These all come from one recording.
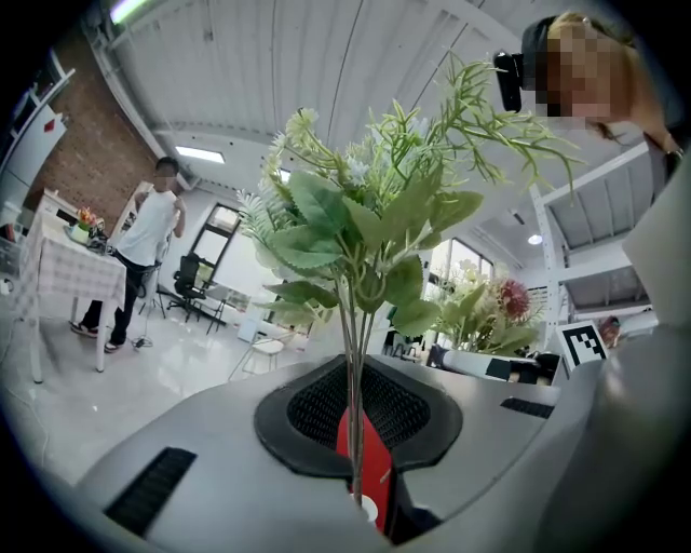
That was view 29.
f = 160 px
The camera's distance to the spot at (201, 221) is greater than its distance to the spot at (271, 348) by 150 cm.
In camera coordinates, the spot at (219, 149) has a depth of 195 cm.
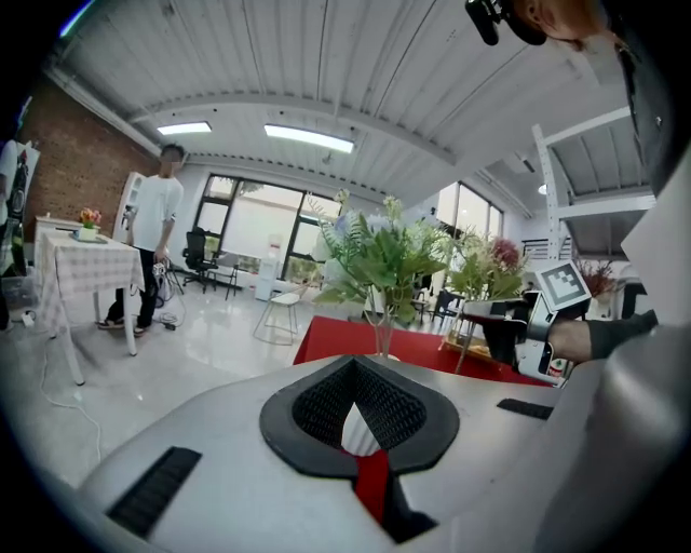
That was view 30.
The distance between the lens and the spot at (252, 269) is 334 cm.
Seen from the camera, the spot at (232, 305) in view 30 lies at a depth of 225 cm.
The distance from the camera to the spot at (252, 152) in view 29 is 201 cm.
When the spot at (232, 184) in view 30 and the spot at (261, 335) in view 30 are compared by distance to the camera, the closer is the spot at (261, 335) in view 30.
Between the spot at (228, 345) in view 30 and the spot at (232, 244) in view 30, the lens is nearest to the spot at (228, 345) in view 30.
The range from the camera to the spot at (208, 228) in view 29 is 319 cm.
